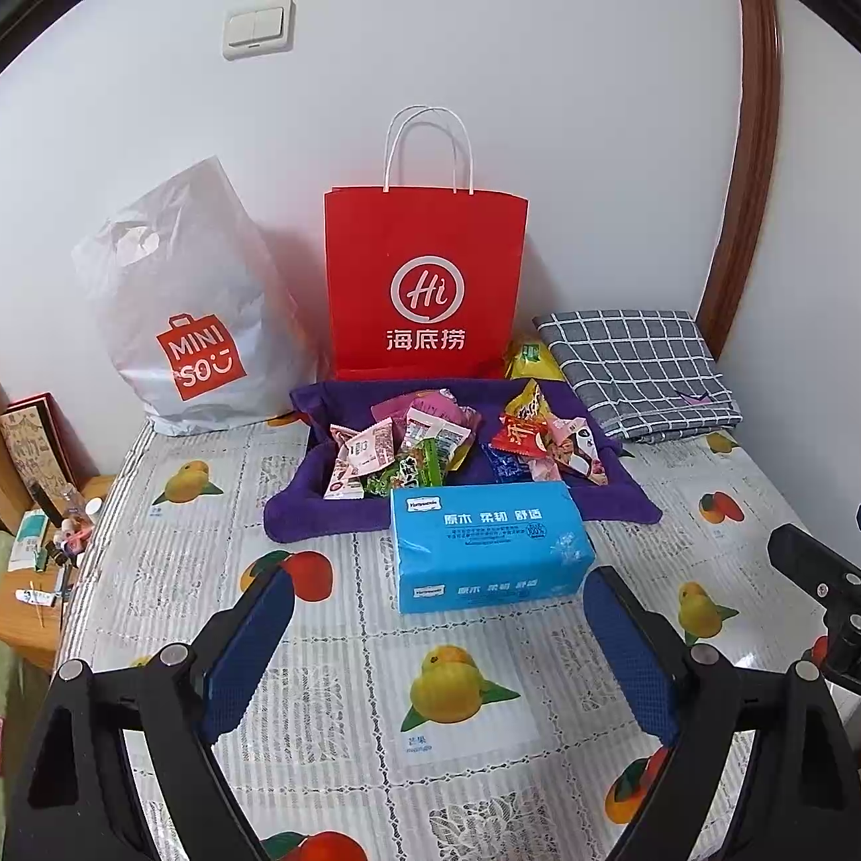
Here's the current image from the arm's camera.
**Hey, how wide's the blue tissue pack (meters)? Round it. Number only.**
0.10

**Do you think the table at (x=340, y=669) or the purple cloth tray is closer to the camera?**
table

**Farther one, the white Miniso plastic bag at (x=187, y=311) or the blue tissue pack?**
white Miniso plastic bag

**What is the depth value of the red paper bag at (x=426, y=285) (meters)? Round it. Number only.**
0.43

